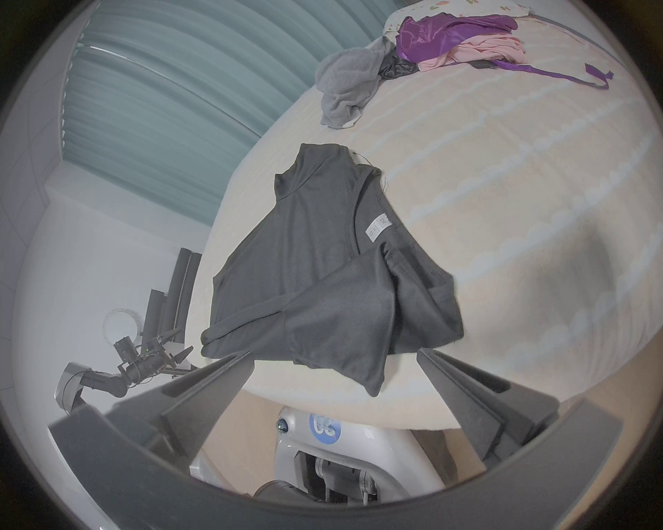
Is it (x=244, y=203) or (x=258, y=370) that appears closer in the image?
(x=258, y=370)

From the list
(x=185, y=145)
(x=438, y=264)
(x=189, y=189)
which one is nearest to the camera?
(x=438, y=264)

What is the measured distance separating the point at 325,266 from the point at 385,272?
0.331 ft

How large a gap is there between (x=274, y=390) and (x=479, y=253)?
0.322m

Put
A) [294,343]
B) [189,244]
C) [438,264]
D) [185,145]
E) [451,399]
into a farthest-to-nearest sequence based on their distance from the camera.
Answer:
[189,244], [185,145], [294,343], [438,264], [451,399]

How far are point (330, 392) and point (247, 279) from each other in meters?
0.303

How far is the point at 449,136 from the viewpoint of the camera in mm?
167

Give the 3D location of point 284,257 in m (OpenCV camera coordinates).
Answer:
(-0.083, -0.014, 0.307)

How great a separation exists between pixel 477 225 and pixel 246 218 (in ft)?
1.957

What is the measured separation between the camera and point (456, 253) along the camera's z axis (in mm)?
138

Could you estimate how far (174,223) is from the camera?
1.904m

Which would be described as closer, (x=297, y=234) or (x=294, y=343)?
(x=294, y=343)

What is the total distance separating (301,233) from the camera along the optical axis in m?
0.294

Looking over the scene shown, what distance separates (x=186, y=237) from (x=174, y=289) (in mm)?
758

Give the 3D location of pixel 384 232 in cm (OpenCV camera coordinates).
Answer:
(5.8, -3.7, 19.1)

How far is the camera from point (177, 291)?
67.33 inches

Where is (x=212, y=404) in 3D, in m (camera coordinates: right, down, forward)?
(-0.049, 0.057, 0.054)

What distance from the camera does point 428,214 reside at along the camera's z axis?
0.166 metres

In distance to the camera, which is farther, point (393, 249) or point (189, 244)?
point (189, 244)

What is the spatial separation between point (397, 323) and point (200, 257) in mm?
2610

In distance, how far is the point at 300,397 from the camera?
204 mm

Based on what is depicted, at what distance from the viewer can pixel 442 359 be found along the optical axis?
7.0 cm

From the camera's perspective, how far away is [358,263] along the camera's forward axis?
0.568 ft
